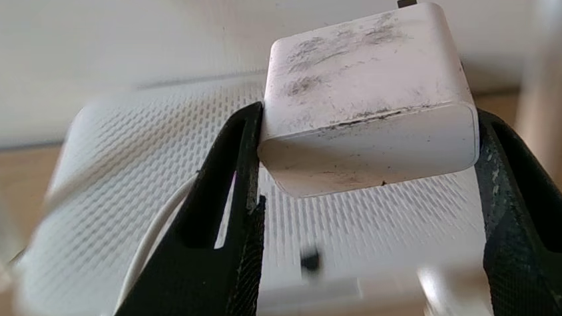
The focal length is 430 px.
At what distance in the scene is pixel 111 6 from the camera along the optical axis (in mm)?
212

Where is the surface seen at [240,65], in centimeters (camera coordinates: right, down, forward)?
(-2.1, -5.0, 23.8)

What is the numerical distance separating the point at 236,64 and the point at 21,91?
11.6 centimetres

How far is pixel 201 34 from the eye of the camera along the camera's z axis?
22.4 centimetres

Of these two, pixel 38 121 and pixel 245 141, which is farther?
pixel 38 121

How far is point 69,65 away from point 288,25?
0.12 metres

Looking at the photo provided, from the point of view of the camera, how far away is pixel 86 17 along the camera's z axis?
0.709 ft

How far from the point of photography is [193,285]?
0.08 m

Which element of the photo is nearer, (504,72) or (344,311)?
(344,311)

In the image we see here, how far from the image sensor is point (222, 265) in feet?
0.27

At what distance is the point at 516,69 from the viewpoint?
247mm

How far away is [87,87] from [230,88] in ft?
0.25

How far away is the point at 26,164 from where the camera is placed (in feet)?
0.92

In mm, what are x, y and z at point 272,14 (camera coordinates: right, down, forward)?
(-4, -72, 217)

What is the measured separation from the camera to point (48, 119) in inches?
10.37

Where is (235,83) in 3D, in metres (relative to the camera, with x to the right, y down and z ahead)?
(-0.025, -0.042, 0.246)

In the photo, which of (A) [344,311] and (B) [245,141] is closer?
(B) [245,141]

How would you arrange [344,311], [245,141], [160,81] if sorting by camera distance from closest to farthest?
[245,141] < [344,311] < [160,81]

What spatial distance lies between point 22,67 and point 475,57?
0.24 m

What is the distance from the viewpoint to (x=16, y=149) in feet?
0.92

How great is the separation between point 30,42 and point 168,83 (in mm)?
66

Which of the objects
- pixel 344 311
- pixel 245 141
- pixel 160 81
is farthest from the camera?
pixel 160 81

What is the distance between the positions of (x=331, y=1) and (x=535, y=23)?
0.381 feet
